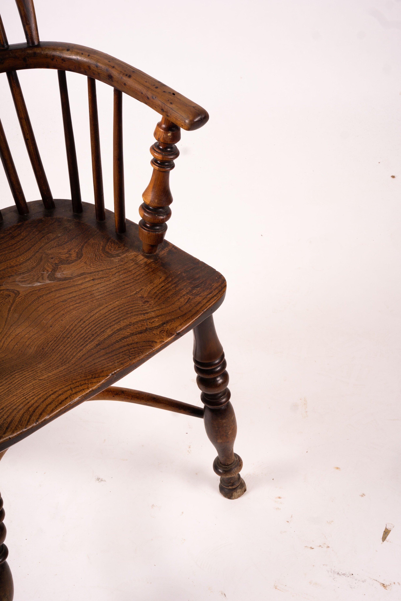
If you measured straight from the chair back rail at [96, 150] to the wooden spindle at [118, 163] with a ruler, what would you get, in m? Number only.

0.07

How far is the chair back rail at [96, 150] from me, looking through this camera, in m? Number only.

1.41

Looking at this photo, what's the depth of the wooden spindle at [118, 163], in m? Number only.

1.37

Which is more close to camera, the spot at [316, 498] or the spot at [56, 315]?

spot at [56, 315]

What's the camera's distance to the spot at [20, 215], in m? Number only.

1.51

